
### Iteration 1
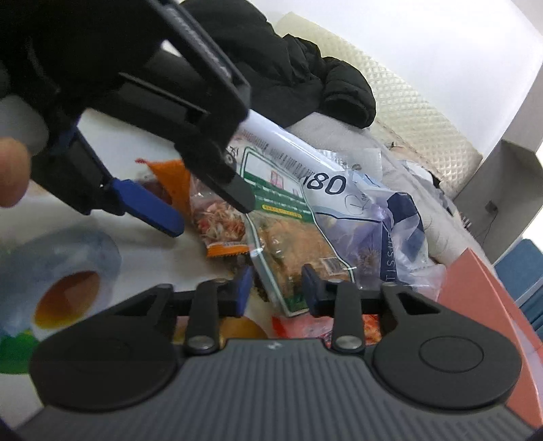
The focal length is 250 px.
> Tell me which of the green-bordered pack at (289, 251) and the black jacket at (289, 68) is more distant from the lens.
the black jacket
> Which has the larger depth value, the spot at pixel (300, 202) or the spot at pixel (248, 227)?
the spot at pixel (300, 202)
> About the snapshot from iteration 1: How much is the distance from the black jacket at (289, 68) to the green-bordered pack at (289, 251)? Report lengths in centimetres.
approx. 46 centimeters
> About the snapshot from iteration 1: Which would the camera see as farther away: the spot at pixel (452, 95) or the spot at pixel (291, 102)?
the spot at pixel (452, 95)

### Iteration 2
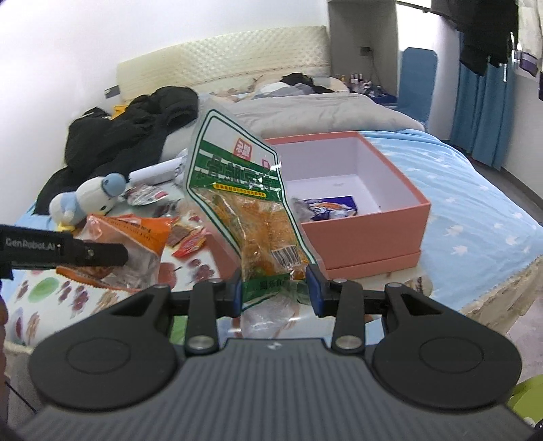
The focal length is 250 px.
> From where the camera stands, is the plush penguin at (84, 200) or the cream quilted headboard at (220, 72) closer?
the plush penguin
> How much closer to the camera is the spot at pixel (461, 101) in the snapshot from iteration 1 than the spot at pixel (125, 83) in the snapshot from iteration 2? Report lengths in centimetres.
30 centimeters

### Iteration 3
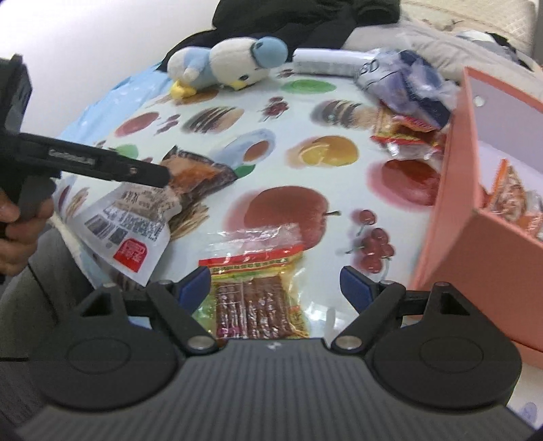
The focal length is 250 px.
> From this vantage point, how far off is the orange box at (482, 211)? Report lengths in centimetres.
approx. 8 centimeters

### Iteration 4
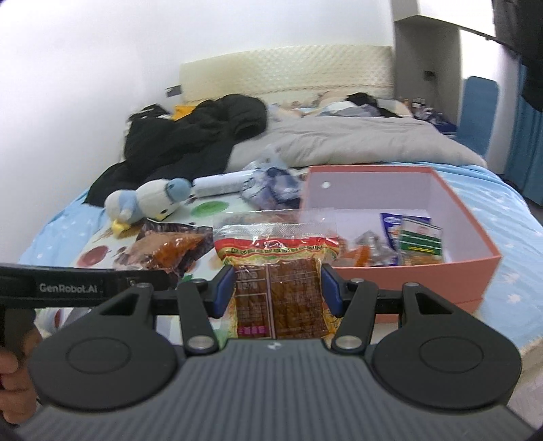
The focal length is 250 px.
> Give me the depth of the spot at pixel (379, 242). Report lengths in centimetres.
approx. 41 centimeters
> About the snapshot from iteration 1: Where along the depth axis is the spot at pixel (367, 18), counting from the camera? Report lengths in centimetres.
approx. 137 centimeters
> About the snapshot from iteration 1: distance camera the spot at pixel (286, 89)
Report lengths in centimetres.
approx. 50 centimeters
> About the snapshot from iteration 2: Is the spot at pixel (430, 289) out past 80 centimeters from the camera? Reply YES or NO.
NO
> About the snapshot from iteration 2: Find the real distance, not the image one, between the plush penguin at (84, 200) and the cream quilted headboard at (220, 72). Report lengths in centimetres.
approx. 165 centimeters
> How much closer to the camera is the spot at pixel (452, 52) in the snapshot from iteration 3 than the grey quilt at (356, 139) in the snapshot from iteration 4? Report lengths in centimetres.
42 centimeters
